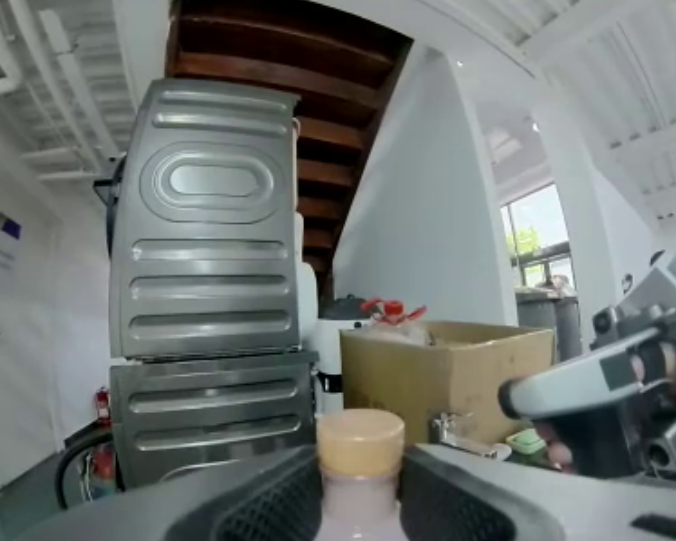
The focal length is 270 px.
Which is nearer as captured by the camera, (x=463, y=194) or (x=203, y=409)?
(x=203, y=409)

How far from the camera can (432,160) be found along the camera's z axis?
4.683ft

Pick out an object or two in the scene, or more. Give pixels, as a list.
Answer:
- tan cap (364, 444)

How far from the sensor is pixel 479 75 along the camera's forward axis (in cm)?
145.2

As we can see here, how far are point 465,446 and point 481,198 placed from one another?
105.1 centimetres

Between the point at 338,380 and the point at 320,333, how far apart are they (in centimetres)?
25.5

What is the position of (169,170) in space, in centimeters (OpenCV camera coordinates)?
(-45.1, -27.7, 67.8)

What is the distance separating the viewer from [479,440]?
1.760 feet

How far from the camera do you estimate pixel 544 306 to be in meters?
1.27

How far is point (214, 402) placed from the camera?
0.59m

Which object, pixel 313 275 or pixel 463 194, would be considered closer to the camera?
pixel 313 275

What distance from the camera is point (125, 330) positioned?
0.55 meters

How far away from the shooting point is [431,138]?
1.44m

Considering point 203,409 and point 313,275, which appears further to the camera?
point 313,275

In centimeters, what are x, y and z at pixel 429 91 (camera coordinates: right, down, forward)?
(50.8, -107.0, 145.6)

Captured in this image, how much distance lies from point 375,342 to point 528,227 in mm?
4725

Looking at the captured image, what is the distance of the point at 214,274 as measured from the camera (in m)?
0.67

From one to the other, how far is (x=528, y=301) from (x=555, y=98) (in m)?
1.51
